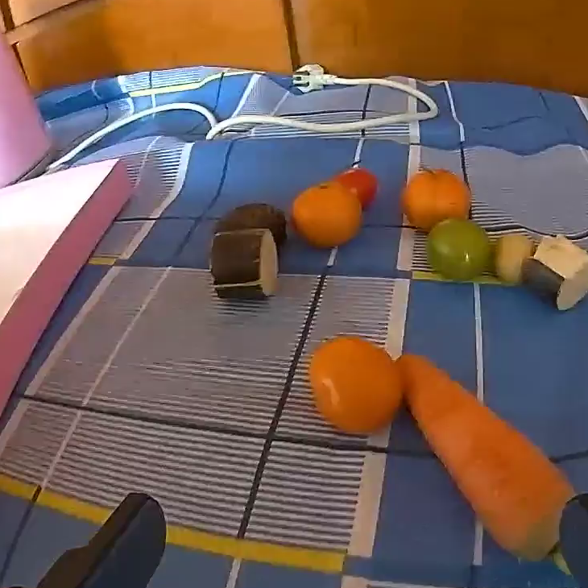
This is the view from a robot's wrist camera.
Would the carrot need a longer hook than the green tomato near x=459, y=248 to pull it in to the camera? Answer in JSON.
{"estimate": "no"}
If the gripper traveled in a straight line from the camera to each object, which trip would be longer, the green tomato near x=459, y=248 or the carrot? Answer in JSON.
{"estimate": "the green tomato"}
